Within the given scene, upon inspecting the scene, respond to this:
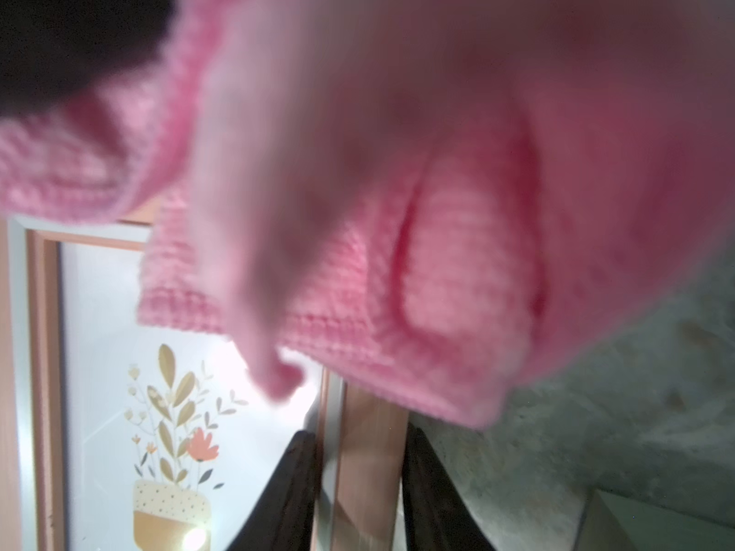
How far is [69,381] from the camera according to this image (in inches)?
4.14

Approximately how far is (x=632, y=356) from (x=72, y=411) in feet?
0.597

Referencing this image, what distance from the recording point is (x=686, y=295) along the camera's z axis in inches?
3.33

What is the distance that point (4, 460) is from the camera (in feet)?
0.354

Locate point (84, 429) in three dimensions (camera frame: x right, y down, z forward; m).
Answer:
(-0.105, 0.053, 0.107)

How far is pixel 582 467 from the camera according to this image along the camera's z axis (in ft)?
0.304

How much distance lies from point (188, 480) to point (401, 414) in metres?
0.083

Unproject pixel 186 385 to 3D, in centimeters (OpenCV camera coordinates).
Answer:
(-6.1, 3.4, 10.0)

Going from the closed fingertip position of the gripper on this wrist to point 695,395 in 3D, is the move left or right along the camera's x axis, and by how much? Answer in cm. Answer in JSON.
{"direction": "right", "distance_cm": 9.2}

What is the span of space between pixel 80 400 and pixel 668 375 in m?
0.186

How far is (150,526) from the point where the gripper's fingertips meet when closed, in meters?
0.086

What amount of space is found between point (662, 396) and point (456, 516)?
0.067 meters

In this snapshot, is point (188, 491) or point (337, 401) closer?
point (337, 401)

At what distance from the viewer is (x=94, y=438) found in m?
0.107

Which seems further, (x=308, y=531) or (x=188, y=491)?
(x=188, y=491)

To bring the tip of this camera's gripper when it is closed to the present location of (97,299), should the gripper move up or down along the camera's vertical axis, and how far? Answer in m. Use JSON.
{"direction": "up", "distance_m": 0.042}

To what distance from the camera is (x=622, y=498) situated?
9.0 centimetres

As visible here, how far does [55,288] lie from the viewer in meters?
0.099

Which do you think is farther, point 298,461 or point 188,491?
point 188,491

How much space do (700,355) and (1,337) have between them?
0.215m

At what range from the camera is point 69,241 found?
0.096 meters

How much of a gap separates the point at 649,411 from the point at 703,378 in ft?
0.049

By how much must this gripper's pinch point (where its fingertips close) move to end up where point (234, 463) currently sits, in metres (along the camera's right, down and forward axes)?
(-0.039, 0.009, 0.006)

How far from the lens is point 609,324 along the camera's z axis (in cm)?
8.5

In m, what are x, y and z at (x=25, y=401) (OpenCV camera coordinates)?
(-0.123, 0.042, 0.103)
